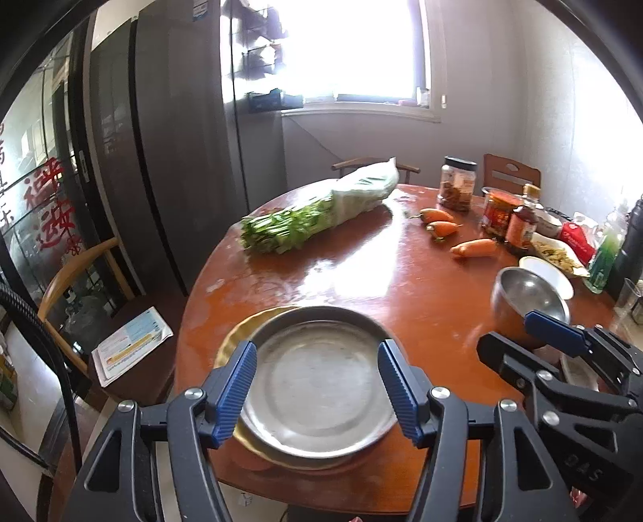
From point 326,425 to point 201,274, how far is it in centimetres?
31.0

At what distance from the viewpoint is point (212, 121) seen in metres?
0.69

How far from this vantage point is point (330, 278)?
13.89 inches

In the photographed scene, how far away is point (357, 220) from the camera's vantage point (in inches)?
20.11

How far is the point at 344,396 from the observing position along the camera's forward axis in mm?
179

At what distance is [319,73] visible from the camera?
3.493 feet

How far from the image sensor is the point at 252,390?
0.593ft

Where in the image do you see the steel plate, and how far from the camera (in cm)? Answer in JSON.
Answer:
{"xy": [317, 385], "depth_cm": 18.8}

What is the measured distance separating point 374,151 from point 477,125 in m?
0.69

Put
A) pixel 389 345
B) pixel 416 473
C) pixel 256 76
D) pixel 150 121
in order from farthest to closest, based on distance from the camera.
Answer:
pixel 256 76 → pixel 150 121 → pixel 416 473 → pixel 389 345

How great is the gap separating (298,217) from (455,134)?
1.35 metres

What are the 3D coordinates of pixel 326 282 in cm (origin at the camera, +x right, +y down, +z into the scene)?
(1.0, 0.2, 34.7)

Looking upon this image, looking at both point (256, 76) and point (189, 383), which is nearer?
point (189, 383)

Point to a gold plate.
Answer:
[237, 337]

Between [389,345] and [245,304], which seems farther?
[245,304]

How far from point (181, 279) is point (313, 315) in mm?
1254

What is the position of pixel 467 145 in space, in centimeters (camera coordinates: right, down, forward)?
(89.8, -82.2, 112.9)

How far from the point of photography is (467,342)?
250 mm

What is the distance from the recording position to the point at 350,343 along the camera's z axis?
0.705 ft
